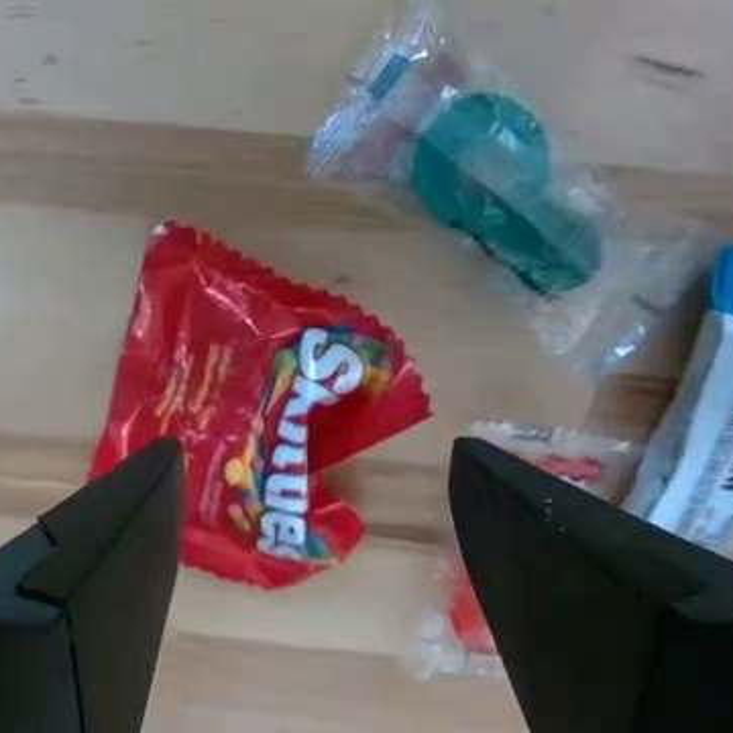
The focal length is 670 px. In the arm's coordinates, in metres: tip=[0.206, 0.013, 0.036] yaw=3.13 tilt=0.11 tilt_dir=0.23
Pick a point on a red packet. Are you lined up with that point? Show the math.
Red packet: pixel (267, 375)
Where the gripper would land: (338, 409)
Error right in the image ≈ -0.015 m
Error up in the image ≈ 0.003 m
Image right, in the arm's axes = (cos(yaw), sin(yaw)) = (cos(3.13), sin(3.13)) = (-1.000, 0.012)
Image up, in the arm's axes = (-sin(yaw), cos(yaw)) = (-0.012, -1.000)
Move = error right × image right + error up × image up = -0.015 × (-1.000, 0.012) + 0.003 × (-0.012, -1.000) = (0.015, -0.003) m
Goal = tip + move = (0.206, 0.013) + (0.015, -0.003) = (0.221, 0.010) m
Length of the move = √(0.015² + (-0.003)²) = 0.015 m
Lined up (within 0.02 m)? 0.015 < 0.02, so yes
